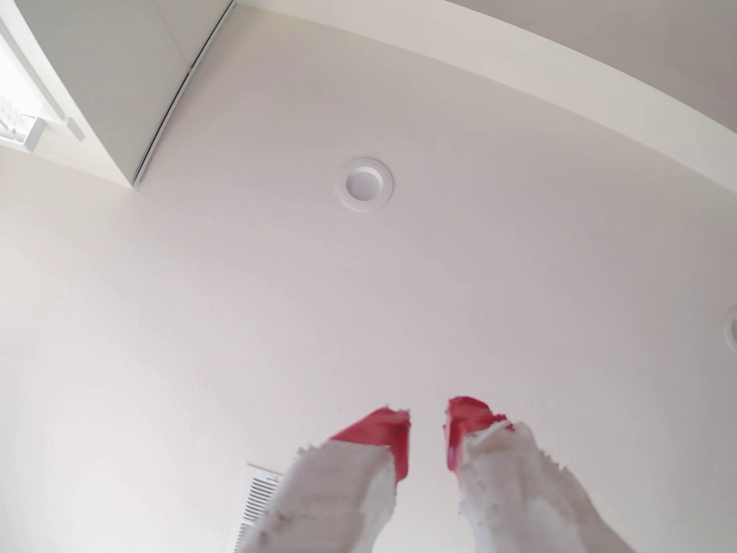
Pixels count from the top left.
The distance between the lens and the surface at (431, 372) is 562 millimetres.
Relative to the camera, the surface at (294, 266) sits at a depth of 583 millimetres.
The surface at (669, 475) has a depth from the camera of 540 millimetres.
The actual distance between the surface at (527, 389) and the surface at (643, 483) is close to 158 millimetres.
